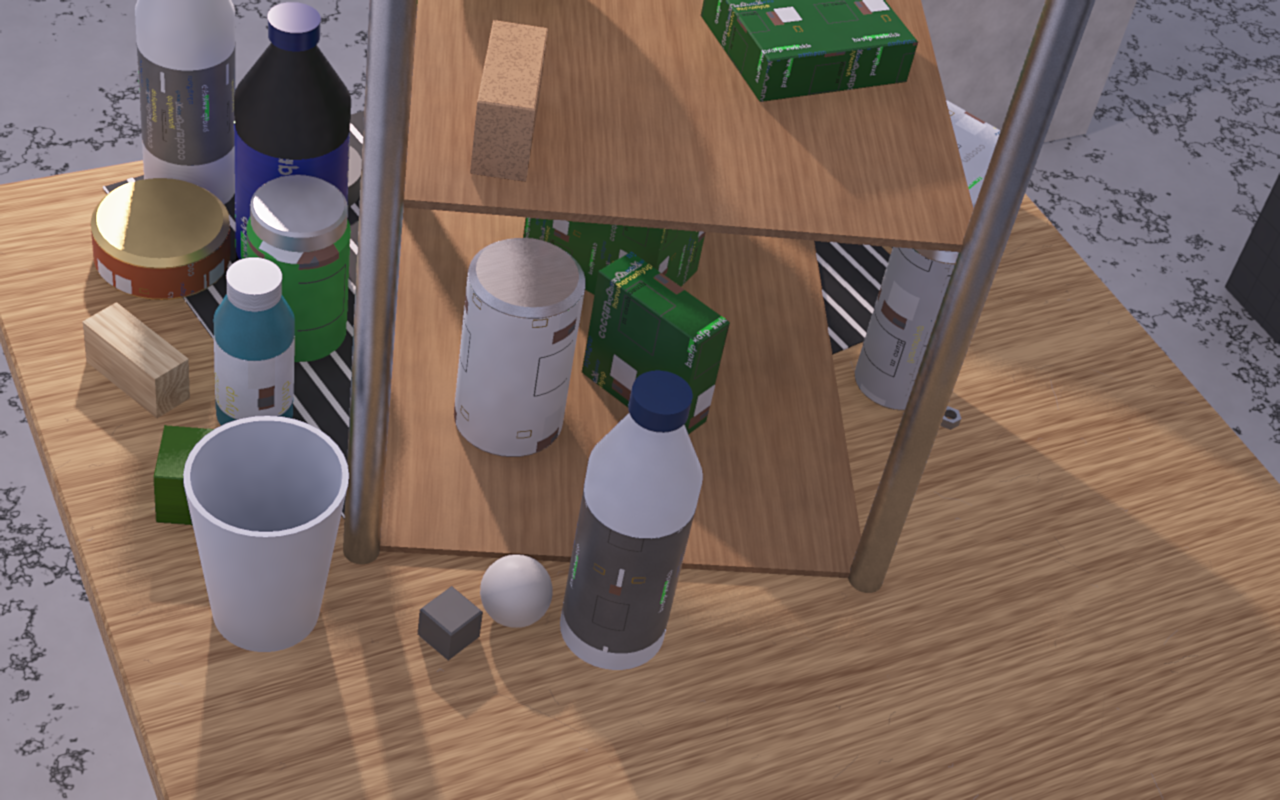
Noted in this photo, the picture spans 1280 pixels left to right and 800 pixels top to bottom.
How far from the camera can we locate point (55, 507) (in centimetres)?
195.5

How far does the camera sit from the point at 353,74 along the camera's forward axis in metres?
2.529

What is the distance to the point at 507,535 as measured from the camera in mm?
1100

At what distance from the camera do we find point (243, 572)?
0.967m

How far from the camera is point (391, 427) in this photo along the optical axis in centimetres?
114.5

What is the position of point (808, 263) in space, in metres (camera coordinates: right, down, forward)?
(0.115, -0.093, 1.305)

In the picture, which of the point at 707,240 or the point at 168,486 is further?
the point at 707,240

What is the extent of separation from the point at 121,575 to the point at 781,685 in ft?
1.205

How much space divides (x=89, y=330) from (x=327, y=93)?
0.198 m

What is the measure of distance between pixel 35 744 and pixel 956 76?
1393 millimetres

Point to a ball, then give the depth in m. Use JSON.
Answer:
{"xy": [516, 591], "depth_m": 1.035}

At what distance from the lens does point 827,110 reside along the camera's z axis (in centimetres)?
99.9

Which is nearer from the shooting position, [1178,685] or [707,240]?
[1178,685]

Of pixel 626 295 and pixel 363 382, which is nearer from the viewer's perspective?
pixel 363 382

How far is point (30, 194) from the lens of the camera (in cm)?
125.4

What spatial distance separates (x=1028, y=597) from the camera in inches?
44.53

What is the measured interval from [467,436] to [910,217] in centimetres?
32.4

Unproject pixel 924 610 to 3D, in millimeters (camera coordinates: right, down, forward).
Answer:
(165, 122, 1113)

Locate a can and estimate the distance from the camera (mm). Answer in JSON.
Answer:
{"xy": [160, 238], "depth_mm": 1188}
